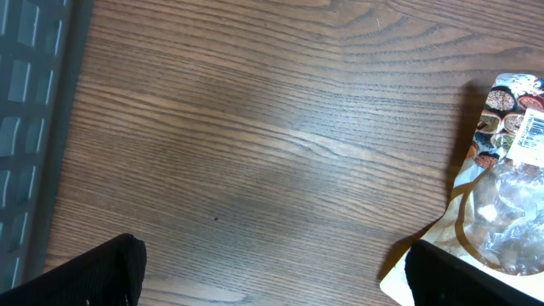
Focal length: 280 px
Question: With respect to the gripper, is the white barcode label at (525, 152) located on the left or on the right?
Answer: right

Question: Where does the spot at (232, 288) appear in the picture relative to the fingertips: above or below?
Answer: below

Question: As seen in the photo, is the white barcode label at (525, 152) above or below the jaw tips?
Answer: above

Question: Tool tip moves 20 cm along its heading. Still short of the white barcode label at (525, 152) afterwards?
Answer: no

